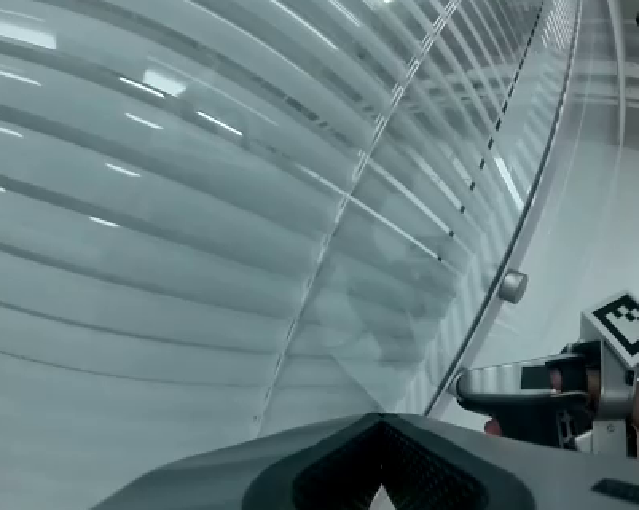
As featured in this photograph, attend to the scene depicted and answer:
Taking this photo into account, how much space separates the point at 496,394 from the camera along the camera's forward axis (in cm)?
13.7

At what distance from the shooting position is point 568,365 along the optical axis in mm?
112

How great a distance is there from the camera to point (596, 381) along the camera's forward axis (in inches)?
3.54

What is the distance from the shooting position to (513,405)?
128mm

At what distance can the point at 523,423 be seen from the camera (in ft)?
0.406

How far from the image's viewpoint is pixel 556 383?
110 mm

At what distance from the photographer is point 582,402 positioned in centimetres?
9.3

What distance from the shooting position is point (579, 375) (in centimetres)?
10.3
